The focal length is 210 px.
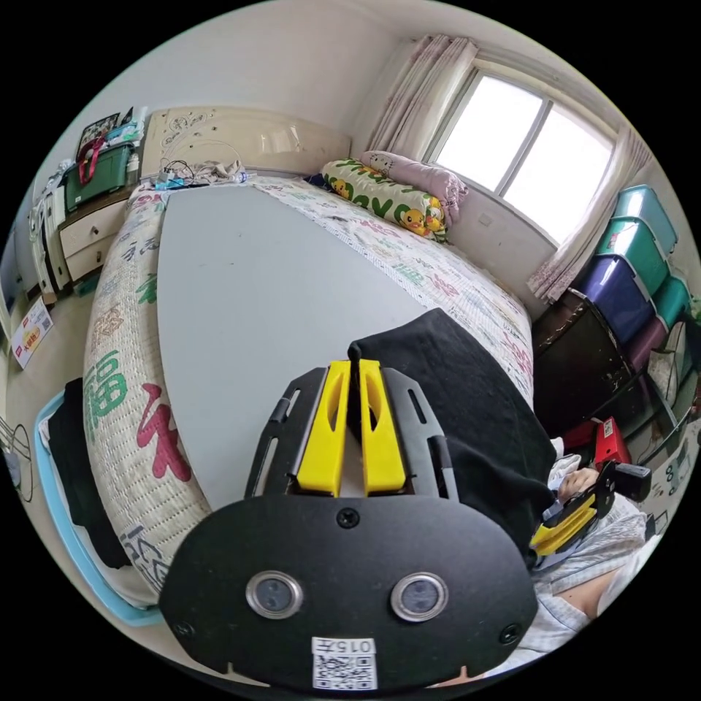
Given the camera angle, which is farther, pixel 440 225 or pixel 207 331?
pixel 440 225

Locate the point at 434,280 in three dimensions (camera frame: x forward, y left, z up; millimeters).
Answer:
(730, -320, 300)

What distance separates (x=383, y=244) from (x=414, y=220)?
0.768m

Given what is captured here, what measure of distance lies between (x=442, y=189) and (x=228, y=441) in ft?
6.245

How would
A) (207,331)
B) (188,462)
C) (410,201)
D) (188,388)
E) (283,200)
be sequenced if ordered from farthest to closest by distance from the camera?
1. (410,201)
2. (283,200)
3. (207,331)
4. (188,388)
5. (188,462)

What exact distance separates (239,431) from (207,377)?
0.081 metres

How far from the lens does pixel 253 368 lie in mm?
244

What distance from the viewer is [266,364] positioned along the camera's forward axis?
25.4 cm

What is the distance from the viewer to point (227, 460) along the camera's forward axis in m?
0.168

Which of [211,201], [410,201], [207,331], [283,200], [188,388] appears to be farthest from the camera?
[410,201]

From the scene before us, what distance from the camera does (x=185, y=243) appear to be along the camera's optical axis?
1.203ft

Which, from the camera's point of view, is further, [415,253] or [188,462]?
[415,253]

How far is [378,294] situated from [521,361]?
62.9 centimetres

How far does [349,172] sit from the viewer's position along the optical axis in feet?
4.516

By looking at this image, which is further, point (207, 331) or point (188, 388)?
point (207, 331)

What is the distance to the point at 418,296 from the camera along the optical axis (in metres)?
0.556

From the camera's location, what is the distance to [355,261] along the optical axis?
1.798ft

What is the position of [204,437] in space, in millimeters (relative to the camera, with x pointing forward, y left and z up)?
(171, 155, -84)

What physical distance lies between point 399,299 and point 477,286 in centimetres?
82.9

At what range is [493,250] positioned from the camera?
1530mm

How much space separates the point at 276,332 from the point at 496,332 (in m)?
0.772

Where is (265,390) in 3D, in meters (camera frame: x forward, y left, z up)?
(0.232, 0.105, -0.040)

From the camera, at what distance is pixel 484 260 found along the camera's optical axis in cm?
162.1
